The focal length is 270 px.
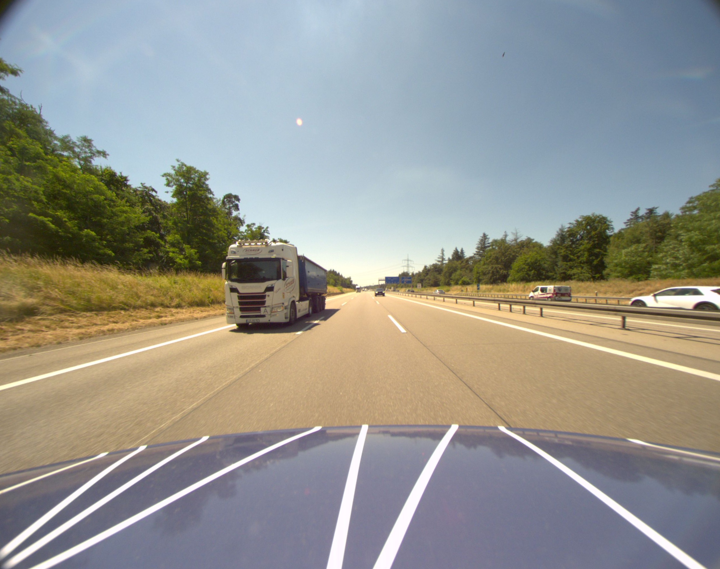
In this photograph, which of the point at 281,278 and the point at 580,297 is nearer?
the point at 281,278

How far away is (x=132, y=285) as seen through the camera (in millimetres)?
15616

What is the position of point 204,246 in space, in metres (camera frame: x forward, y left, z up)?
(32.71, 18.82, 4.57)

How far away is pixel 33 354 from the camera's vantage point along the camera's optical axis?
7.95 m

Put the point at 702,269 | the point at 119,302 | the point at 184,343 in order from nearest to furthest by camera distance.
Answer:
the point at 184,343
the point at 119,302
the point at 702,269

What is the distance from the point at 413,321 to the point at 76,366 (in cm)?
1157

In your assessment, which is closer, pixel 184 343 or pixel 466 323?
pixel 184 343

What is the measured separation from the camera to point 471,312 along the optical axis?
54.7 feet

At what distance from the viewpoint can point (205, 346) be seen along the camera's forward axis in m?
8.50

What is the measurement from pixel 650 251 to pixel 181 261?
236 feet

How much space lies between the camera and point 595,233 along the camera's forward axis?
55914 millimetres

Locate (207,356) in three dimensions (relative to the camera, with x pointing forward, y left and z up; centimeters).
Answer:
(714, 408, -193)

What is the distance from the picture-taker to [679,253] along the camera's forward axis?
33.2 metres

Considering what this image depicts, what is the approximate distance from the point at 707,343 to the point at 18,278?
23386 millimetres

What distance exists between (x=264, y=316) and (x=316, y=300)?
7381 millimetres

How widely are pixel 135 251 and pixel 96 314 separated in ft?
73.2

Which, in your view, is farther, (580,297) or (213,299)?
(580,297)

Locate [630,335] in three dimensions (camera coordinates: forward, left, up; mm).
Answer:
(8181, -8562, -1613)

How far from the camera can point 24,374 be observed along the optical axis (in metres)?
6.11

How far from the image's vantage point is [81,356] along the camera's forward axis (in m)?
7.80

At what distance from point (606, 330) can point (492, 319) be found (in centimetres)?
430

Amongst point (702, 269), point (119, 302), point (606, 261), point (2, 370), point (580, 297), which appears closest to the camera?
point (2, 370)

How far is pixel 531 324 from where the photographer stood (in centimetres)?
1098
